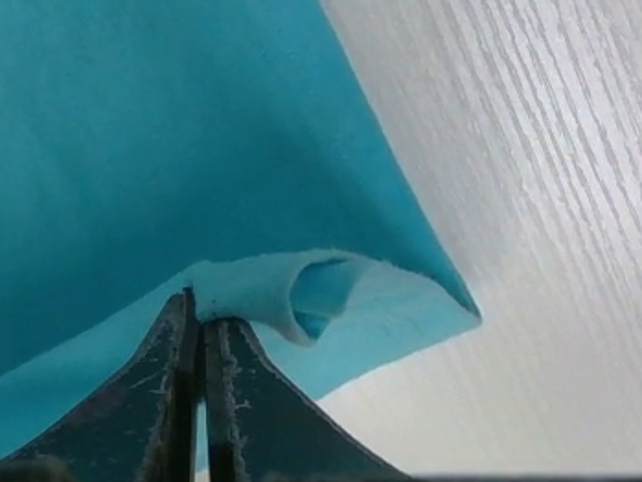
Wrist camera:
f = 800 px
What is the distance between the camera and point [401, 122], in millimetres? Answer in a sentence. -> Point [401, 122] lies at roughly 209 millimetres from the camera.
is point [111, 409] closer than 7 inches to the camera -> Yep.
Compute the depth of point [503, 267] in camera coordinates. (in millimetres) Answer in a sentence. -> Point [503, 267] lies at roughly 223 millimetres from the camera.
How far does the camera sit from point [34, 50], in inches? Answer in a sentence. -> The range from the camera to point [34, 50] is 8.0 inches.
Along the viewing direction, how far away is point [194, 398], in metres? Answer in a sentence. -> The distance between the lens and point [194, 398] is 0.103 metres.
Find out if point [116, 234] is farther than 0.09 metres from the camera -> Yep.
